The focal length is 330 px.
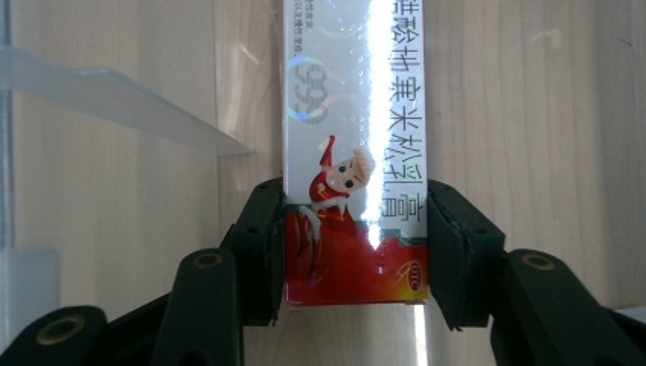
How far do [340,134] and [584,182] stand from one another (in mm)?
111

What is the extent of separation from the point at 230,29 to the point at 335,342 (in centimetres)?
13.8

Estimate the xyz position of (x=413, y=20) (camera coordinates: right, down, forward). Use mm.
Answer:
(26, -47, 94)

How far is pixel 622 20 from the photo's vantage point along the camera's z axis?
0.449 ft

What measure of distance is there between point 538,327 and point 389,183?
0.05 m

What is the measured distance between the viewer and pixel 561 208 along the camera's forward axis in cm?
13.5

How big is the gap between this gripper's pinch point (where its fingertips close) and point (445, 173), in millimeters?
50

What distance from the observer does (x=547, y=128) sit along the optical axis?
0.14 meters

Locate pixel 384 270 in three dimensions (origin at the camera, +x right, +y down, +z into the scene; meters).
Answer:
(0.018, 0.024, 0.092)

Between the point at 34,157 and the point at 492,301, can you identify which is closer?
the point at 492,301

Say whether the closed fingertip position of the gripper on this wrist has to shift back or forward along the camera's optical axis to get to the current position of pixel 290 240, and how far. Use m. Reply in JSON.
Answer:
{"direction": "back", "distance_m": 0.019}

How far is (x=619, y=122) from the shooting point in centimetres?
13.5

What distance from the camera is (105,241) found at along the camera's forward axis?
0.14 metres

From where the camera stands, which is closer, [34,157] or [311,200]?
[311,200]

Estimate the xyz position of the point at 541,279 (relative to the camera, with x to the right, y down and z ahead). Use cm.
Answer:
(4.3, 1.9, 6.4)

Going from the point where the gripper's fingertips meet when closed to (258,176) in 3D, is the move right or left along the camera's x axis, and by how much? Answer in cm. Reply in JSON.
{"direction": "left", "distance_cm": 3.5}

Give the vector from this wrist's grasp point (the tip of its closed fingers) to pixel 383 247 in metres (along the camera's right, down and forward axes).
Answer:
(0.008, 0.010, -0.020)

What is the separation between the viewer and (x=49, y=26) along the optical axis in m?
0.14

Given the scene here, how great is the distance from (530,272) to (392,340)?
8.4 cm

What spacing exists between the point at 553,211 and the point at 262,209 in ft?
0.40

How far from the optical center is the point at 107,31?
143 mm

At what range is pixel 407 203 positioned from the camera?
0.09 meters

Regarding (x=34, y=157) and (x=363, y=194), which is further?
(x=34, y=157)

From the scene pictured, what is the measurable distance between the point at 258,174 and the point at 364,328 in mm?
77

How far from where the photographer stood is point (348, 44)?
0.10 m
